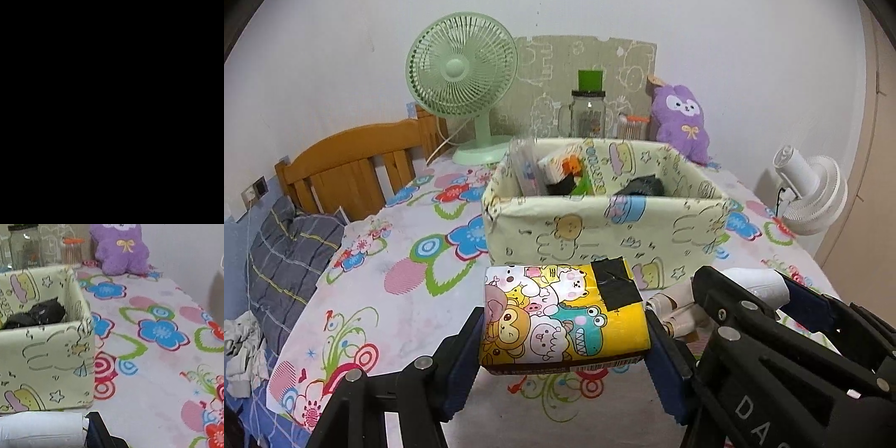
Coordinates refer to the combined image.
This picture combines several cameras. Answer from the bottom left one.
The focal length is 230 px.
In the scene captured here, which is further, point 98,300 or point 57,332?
point 98,300

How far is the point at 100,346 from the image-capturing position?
307 millimetres

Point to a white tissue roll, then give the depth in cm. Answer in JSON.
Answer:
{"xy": [41, 441], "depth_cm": 9.2}

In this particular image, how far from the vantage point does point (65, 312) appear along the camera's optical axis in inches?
11.08

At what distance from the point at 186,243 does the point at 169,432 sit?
0.665 m

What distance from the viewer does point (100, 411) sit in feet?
0.721

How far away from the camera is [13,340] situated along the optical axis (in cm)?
15.3

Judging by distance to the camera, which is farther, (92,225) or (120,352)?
(92,225)

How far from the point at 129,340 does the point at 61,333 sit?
171 millimetres

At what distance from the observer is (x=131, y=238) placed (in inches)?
20.96

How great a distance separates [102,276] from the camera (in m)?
0.539

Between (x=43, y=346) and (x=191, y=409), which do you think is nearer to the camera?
(x=43, y=346)

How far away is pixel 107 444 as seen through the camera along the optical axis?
0.087 meters

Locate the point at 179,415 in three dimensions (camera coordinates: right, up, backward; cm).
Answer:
(7.4, -7.7, -22.2)

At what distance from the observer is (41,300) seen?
29.1 centimetres

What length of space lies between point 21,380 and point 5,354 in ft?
0.104

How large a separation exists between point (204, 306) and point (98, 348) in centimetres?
68.6

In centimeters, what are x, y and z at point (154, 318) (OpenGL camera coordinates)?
(7.1, 2.9, -38.0)
